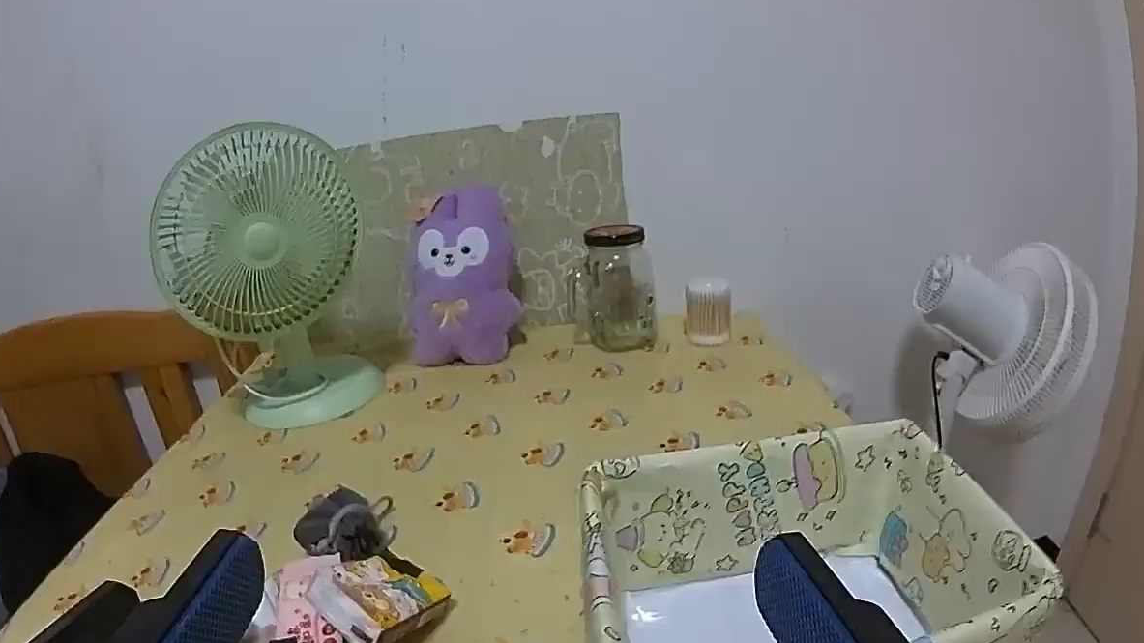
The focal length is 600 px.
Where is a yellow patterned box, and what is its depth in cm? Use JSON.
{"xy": [875, 488], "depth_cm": 29.0}
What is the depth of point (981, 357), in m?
0.611
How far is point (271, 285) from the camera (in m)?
0.532
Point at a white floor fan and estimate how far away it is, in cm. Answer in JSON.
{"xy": [1020, 318], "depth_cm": 56.1}
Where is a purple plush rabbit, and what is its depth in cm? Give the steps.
Pixel: (466, 309)
Endpoints: (463, 187), (467, 362)
Span in pixels = sqrt((467 - 463)^2 + (362 - 187)^2) = 175 px
Real span ≈ 22.2 cm
Depth = focal length * real span / span in pixels = 600 * 22.2 / 175 = 76.1 cm
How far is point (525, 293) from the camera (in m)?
0.803
